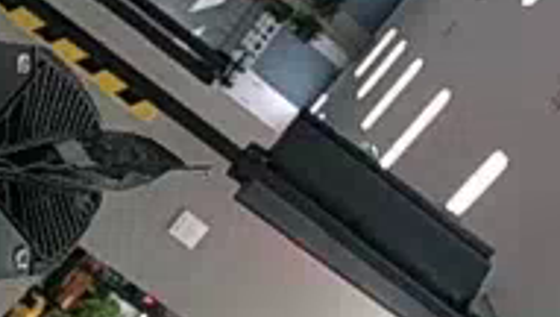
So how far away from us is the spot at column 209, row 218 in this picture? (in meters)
Approx. 2.420 m.
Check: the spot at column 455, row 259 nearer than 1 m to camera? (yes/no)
No.
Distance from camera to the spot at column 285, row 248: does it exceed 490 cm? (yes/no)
No.
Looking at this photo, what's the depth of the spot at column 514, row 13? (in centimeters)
Approx. 608.2 cm.
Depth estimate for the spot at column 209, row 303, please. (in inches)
Approx. 98.9 in.
